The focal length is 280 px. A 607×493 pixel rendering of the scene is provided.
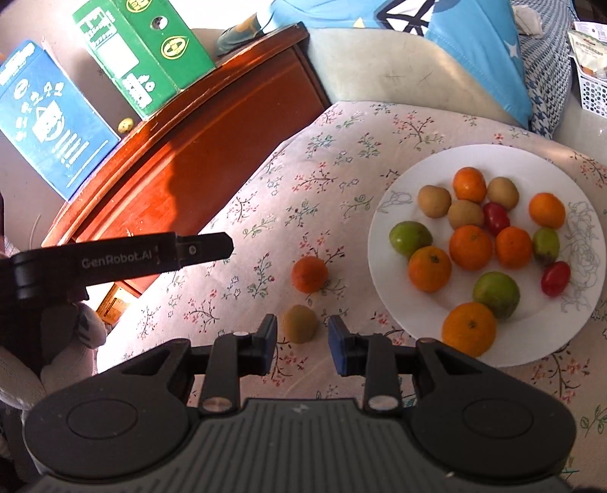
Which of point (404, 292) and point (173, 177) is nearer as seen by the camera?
point (404, 292)

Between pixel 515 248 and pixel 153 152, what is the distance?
399 millimetres

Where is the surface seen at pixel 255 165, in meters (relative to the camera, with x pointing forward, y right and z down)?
(0.419, -0.068, -0.139)

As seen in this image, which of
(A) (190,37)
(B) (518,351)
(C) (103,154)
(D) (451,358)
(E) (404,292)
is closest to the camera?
(D) (451,358)

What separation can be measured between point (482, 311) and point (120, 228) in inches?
16.16

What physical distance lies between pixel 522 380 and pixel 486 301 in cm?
6.2

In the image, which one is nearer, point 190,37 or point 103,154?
point 190,37

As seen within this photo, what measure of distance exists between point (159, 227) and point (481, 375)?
404 millimetres

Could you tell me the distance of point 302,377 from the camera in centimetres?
20.3

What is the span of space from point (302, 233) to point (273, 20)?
0.39m

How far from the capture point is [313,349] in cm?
21.4

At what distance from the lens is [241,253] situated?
32.6 centimetres

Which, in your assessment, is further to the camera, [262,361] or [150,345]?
[150,345]

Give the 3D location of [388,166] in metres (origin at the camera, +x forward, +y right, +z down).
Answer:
(0.291, 0.098, -0.098)

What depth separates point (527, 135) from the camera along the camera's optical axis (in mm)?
207

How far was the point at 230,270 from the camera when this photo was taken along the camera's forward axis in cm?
31.7

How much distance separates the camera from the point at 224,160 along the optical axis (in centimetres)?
38.6

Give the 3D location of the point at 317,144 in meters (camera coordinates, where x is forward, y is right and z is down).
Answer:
(0.381, 0.025, -0.158)

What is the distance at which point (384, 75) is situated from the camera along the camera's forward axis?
1.044 feet

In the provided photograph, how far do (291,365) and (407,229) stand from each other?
5.43 inches

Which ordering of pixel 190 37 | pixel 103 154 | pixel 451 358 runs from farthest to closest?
pixel 103 154 > pixel 190 37 > pixel 451 358

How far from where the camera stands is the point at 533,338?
127mm

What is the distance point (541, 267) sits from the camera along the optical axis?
147 millimetres
